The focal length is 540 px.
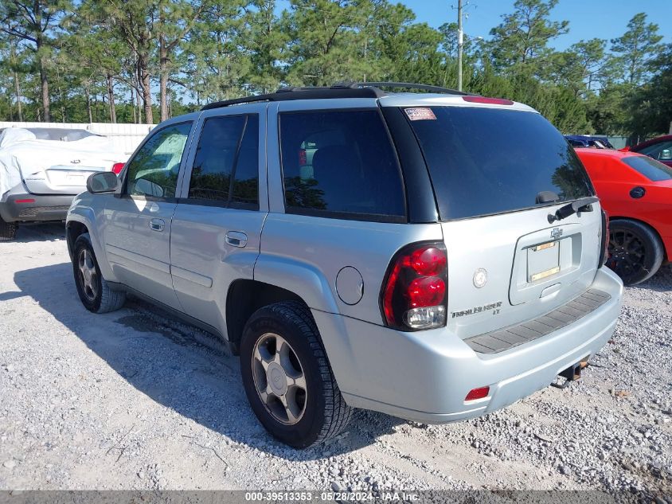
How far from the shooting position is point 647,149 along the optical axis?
8.72 metres

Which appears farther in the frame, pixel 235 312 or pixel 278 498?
pixel 235 312

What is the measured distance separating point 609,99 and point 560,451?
227 feet

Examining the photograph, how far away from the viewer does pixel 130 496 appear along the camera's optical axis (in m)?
2.57

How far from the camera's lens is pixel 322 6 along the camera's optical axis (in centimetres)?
2981

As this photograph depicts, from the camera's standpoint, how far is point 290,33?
3049 centimetres

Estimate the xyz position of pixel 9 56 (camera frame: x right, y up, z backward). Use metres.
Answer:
(-17.65, 10.54, -29.12)

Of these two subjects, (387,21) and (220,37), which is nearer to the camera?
(220,37)

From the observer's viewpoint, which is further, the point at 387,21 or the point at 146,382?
the point at 387,21

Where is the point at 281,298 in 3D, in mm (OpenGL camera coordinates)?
(-305, -263, -3016)

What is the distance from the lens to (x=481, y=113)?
2765 mm

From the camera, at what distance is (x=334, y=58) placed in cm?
2883

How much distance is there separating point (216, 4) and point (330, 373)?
28732mm

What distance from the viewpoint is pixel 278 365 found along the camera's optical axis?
9.34 feet

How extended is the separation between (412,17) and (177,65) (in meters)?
25.6

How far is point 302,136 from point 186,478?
1.84 meters

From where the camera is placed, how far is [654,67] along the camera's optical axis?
105 ft

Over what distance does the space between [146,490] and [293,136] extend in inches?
76.1

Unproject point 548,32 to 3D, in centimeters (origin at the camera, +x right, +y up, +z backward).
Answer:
(2418, 2495, -6117)

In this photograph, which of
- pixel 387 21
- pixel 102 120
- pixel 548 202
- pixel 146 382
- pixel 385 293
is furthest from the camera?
pixel 102 120

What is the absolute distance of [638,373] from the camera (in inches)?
149

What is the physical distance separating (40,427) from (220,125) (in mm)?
2094

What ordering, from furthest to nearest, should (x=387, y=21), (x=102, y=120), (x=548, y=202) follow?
(x=102, y=120) → (x=387, y=21) → (x=548, y=202)
